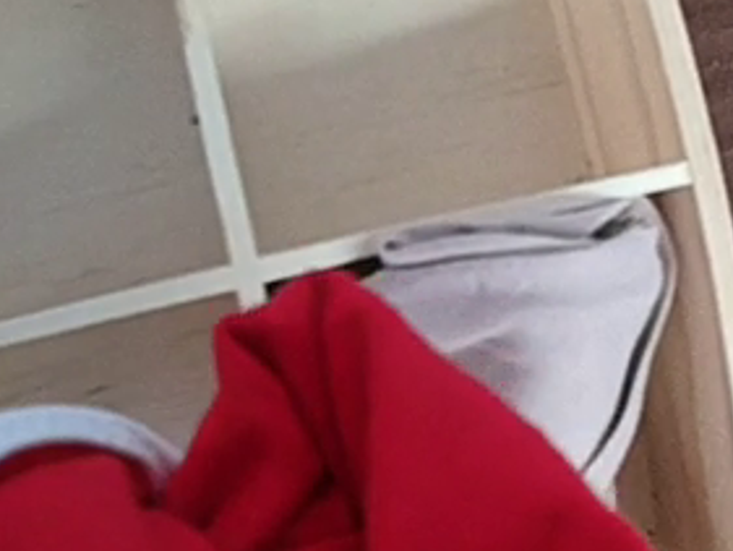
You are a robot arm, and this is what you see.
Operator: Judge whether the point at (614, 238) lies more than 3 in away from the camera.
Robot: yes
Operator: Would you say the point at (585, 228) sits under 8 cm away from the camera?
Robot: no
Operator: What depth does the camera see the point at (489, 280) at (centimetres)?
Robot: approx. 13.5 cm
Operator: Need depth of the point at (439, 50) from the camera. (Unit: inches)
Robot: approx. 7.6 in
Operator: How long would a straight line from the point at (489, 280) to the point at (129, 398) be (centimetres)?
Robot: approx. 9.1 cm
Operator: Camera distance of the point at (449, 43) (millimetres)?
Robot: approx. 193 mm
